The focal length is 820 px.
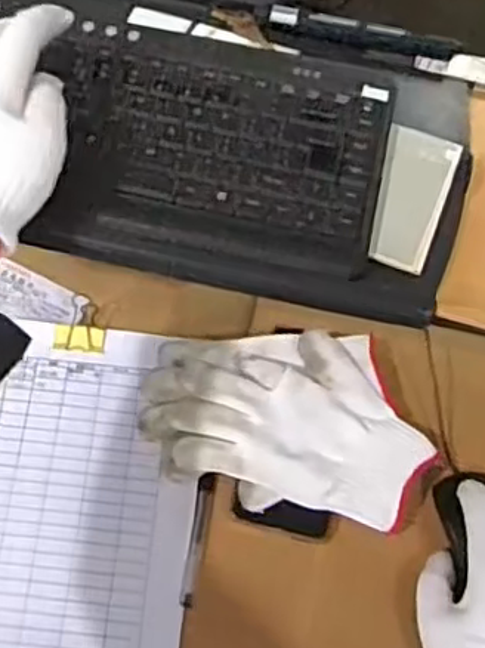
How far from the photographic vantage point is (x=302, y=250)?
492mm

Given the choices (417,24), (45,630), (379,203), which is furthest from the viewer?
(417,24)

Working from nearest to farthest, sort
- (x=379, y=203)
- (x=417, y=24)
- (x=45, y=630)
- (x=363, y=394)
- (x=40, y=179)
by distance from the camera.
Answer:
1. (x=40, y=179)
2. (x=379, y=203)
3. (x=45, y=630)
4. (x=363, y=394)
5. (x=417, y=24)

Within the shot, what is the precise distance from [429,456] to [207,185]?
26.0 cm

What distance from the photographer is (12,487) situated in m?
0.618

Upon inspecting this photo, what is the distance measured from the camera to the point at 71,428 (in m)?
0.640

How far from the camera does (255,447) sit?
1.963ft

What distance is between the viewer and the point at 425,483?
2.017 feet

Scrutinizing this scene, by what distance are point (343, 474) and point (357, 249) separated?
191 mm

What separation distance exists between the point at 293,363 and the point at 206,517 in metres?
0.135

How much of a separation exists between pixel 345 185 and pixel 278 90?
0.087m

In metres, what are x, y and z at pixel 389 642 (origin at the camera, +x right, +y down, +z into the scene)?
(0.101, 0.220, 0.570)

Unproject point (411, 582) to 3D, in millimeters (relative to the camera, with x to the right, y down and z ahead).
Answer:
(120, 183, 587)

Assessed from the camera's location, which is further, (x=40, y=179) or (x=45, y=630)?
(x=45, y=630)

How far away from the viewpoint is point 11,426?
2.089ft

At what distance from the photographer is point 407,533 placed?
602 millimetres

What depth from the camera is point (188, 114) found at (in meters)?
0.526

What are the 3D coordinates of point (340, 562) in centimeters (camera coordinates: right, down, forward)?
(7.1, 17.2, 59.5)

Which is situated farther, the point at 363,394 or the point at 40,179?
the point at 363,394

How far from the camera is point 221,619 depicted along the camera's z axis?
581 millimetres

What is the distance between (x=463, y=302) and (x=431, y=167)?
9.6cm

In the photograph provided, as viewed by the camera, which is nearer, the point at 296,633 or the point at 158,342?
the point at 296,633

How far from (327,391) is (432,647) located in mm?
192
